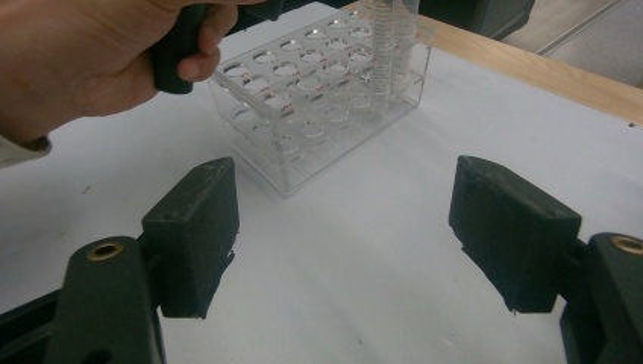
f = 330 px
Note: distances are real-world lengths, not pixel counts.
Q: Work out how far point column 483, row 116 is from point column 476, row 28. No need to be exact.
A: About 1294 millimetres apart.
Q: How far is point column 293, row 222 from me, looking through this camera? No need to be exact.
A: It's 225 millimetres away.
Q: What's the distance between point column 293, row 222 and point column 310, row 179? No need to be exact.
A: Straight line: 39 millimetres.
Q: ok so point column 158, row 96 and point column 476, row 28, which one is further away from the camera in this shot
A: My answer is point column 476, row 28.
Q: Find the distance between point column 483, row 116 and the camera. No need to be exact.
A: About 287 millimetres.
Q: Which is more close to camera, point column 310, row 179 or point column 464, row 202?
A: It's point column 464, row 202.
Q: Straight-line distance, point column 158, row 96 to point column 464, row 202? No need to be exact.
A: Close to 331 millimetres.
